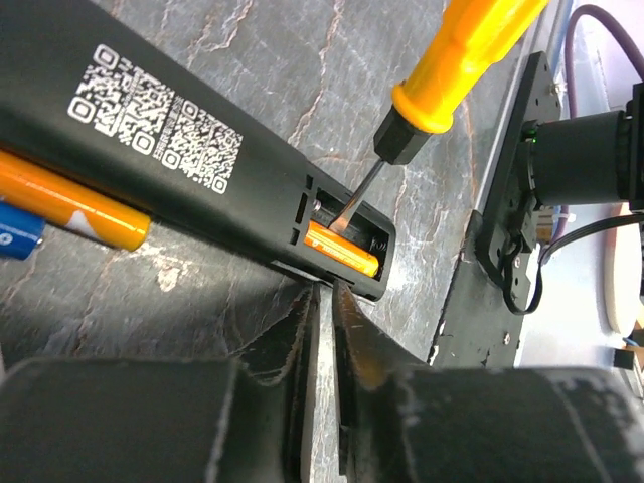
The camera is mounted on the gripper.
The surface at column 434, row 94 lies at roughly 9.8 centimetres from the camera.
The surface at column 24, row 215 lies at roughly 8.3 centimetres from the camera.
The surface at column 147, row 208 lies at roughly 10.0 centimetres from the camera.
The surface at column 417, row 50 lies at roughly 20.5 centimetres from the camera.
